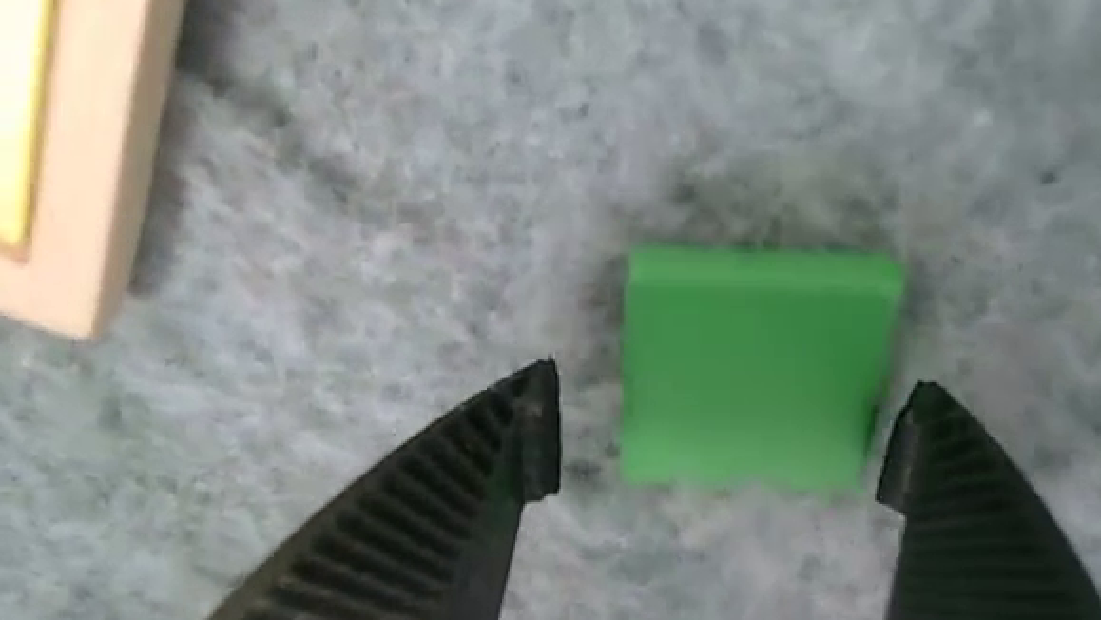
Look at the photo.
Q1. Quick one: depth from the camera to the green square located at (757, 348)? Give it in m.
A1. Estimated at 0.113 m.

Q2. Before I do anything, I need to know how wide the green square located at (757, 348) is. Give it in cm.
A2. The green square located at (757, 348): about 3.5 cm.

